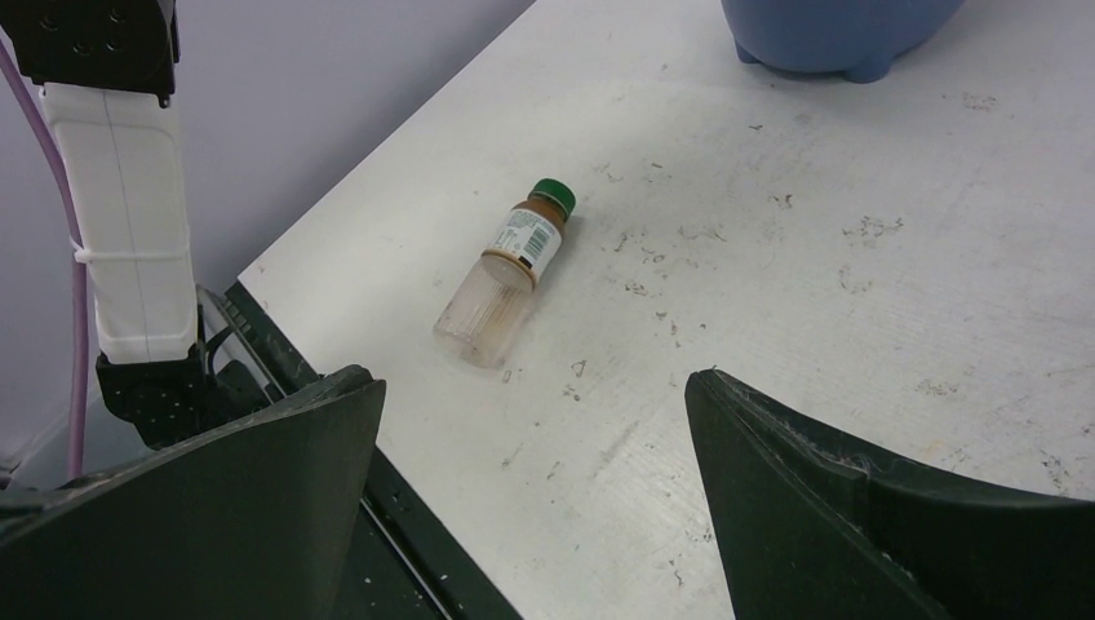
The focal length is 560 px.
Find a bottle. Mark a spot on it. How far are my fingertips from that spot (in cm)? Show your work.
Where the fingertips would meet: at (532, 378), depth ≈ 14.9 cm
Bottle: at (477, 326), depth ≈ 45.8 cm
Ahead = object depth − fingertip depth = 45.8 − 14.9 = 30.9 cm
Right of the fingertips ≈ -5.1 cm
Down from the fingertips ≈ -0.4 cm
Straight-line distance = √(ahead² + right² + down²) = √(30.9² + (-5.1)² + (-0.4)²) = 31.3 cm
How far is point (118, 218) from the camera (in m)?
0.34
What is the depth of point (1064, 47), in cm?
41.8
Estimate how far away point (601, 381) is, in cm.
40.7
